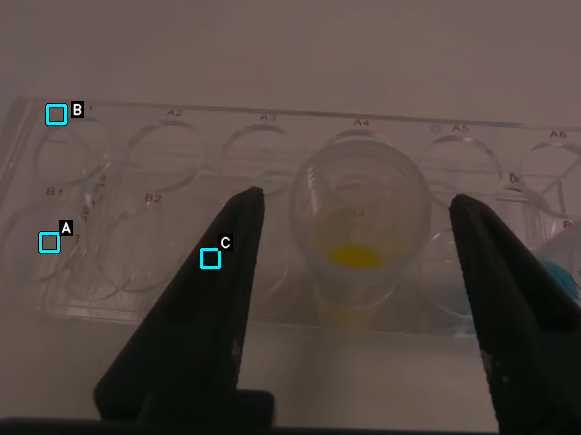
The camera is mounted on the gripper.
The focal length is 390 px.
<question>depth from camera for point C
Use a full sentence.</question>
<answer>The camera sees point C at a depth of 9.6 cm.</answer>
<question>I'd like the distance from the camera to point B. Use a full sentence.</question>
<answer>Relative to the camera, point B sits at a depth of 23.5 cm.</answer>
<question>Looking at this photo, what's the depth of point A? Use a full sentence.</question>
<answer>Point A sits 21.8 cm from the camera.</answer>
